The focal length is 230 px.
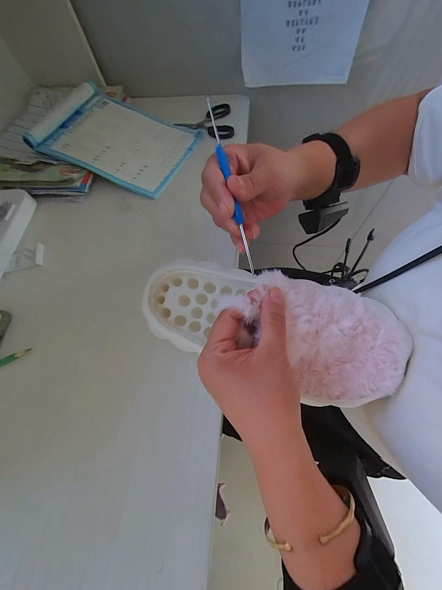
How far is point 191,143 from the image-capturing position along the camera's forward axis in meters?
0.438

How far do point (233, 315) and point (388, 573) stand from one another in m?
0.183

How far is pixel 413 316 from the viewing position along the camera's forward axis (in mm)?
203

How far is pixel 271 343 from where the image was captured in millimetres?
168

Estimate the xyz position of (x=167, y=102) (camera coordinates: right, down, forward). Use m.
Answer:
(-0.128, -0.464, 0.551)

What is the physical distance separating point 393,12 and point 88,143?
57.1 cm

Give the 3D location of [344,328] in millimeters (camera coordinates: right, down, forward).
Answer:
(105, 28, 194)

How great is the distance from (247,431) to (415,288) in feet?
0.626

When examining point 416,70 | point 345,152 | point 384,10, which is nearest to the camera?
point 345,152

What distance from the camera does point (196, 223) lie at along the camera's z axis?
377mm

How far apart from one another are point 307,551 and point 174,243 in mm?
351

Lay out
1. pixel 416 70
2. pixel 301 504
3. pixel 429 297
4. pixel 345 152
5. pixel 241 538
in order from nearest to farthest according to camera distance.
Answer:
1. pixel 301 504
2. pixel 429 297
3. pixel 345 152
4. pixel 416 70
5. pixel 241 538

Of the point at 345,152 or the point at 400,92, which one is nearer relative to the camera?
the point at 345,152

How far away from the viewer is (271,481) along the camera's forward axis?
14.7 cm

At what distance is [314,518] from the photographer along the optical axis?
0.140 m

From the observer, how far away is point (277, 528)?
144 millimetres

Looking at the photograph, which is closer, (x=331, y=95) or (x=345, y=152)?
(x=345, y=152)

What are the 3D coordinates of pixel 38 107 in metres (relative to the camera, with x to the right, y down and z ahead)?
(-0.393, -0.404, 0.494)

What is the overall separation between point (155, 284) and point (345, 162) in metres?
0.256

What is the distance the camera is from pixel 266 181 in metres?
0.199

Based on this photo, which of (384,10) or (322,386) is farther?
(384,10)

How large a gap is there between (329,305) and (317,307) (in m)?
0.013

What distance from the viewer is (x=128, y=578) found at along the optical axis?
201mm
